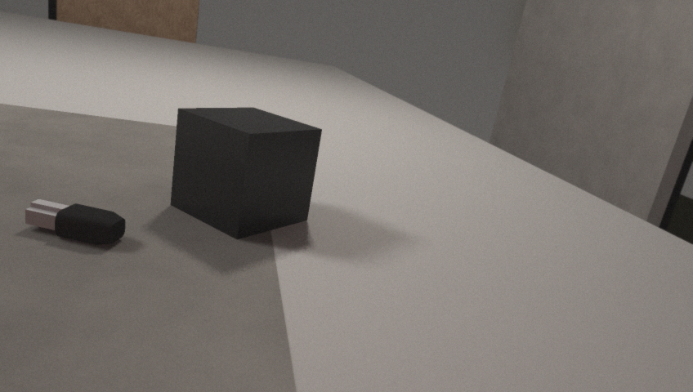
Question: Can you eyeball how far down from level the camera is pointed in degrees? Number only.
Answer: 17

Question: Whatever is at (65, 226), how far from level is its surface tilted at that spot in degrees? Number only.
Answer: 89

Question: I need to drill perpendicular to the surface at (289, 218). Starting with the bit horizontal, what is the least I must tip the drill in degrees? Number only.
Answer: 0

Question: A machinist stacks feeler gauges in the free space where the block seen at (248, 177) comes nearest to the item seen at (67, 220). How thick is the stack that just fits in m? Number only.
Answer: 0.04

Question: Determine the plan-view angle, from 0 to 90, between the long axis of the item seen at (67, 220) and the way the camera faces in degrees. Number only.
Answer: 85

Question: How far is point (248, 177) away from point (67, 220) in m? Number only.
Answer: 0.08

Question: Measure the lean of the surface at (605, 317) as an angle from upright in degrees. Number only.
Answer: 90

